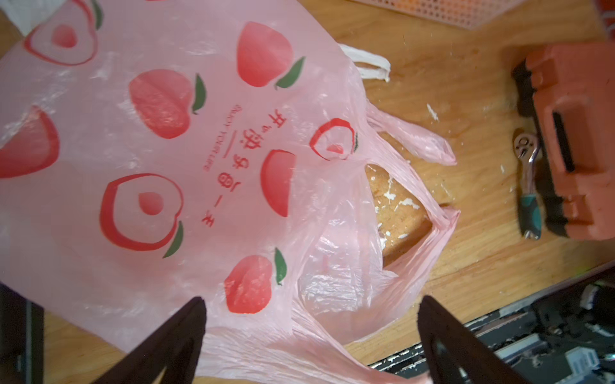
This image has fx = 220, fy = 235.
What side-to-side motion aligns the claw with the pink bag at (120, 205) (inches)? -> 6.4 inches to the left.
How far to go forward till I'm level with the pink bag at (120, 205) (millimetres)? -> About 93 millimetres.
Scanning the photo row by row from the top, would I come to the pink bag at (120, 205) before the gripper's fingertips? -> Yes.
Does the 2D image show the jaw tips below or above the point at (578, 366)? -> Above.
